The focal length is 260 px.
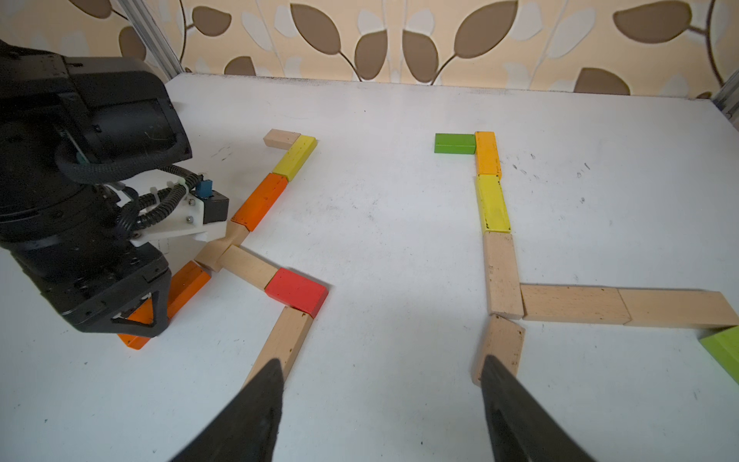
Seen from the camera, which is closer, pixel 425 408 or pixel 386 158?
pixel 425 408

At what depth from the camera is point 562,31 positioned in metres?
0.449

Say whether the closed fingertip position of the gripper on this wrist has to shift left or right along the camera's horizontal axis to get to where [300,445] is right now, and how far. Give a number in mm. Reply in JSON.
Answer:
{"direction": "left", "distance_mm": 60}

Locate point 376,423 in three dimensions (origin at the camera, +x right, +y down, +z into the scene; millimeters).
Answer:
(3, 153, 217)

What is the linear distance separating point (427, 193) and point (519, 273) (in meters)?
0.150

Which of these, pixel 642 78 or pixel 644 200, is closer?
pixel 644 200

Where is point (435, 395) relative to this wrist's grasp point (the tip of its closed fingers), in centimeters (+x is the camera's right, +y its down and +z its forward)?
(5.4, 8.5, 13.0)

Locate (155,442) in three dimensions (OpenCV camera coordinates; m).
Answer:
(-0.186, 0.170, 0.220)

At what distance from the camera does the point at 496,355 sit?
0.769 ft

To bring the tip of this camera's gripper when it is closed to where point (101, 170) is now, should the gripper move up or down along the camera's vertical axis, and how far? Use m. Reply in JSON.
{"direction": "up", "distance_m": 0.084}

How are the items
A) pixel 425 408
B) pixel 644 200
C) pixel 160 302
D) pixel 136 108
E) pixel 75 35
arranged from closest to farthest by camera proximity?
pixel 136 108 → pixel 425 408 → pixel 160 302 → pixel 644 200 → pixel 75 35

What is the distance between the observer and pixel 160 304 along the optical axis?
245 mm

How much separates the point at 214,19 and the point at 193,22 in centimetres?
6.3

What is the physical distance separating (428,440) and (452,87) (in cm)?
56.5

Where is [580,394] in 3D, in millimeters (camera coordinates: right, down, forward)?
(174, 132, 218)

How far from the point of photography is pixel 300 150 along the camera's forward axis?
1.417 feet

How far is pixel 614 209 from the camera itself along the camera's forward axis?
0.331 m

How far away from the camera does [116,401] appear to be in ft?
0.790

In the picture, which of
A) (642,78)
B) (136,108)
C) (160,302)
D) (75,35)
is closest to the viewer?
(136,108)

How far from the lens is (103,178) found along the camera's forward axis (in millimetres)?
166

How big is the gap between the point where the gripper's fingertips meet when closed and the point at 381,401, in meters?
0.158

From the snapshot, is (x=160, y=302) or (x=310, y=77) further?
(x=310, y=77)

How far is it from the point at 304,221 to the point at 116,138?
20.8 centimetres

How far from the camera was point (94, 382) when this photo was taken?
25.2 cm

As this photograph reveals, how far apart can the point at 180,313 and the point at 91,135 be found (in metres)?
0.197

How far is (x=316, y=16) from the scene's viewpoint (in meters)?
0.521

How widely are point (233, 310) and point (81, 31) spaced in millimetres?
711
